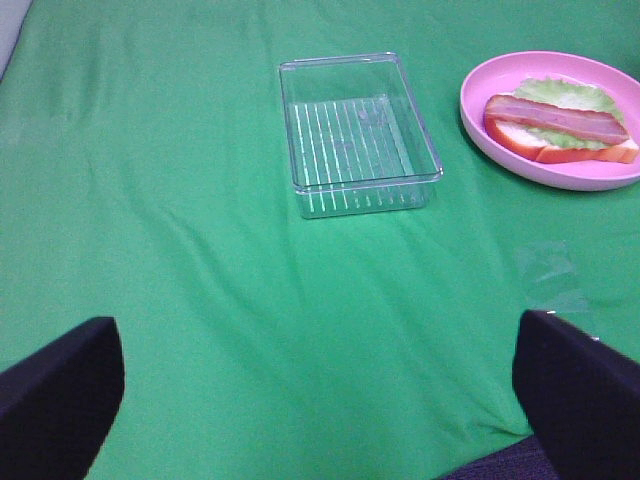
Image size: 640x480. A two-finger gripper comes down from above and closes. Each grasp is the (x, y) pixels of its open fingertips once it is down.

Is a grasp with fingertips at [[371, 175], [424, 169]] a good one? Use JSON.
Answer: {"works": false, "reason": "too_narrow"}

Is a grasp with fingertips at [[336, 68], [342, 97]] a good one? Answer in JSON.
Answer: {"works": true}

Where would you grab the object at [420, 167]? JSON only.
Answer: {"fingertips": [[388, 131], [435, 130]]}

